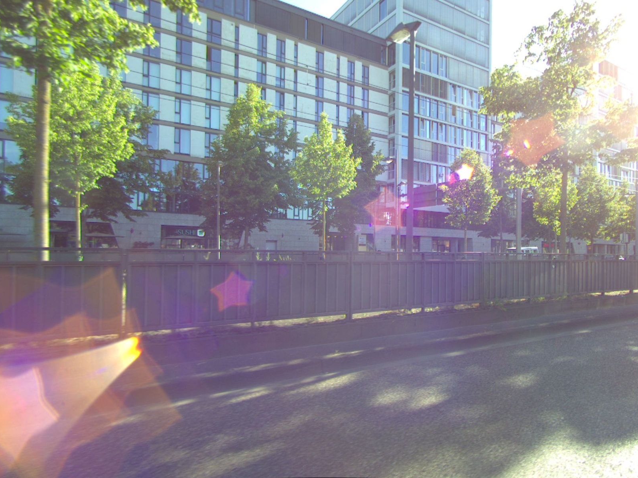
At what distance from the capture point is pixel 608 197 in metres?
50.0

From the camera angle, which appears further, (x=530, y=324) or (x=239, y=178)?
(x=239, y=178)

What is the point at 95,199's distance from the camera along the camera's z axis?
82.0 feet

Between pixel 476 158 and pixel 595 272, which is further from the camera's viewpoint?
pixel 476 158

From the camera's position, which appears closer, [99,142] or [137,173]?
[99,142]

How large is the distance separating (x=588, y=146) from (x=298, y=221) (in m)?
38.6

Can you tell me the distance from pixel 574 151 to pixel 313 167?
11.0 m

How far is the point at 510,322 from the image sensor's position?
6.72 meters

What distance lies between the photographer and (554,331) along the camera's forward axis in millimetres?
6819

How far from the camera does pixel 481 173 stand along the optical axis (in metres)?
23.3

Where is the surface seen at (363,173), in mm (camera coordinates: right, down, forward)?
(3541, -4992, 31210)

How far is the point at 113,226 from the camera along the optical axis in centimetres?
3685

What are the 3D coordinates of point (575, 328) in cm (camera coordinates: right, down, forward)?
(470, 158, 705)

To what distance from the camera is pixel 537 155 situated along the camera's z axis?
8398mm

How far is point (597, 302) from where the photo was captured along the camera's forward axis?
8.72 meters

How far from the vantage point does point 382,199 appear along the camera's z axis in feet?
172

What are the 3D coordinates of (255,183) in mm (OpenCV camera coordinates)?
(-4309, -3639, 26978)

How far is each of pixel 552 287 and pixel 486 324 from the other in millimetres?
2496

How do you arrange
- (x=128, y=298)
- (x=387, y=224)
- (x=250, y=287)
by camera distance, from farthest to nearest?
(x=387, y=224), (x=250, y=287), (x=128, y=298)

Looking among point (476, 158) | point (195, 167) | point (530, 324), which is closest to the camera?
point (530, 324)

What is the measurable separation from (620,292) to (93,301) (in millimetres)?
11149

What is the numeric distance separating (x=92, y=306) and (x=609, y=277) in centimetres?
1069

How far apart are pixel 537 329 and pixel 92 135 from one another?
47.7ft
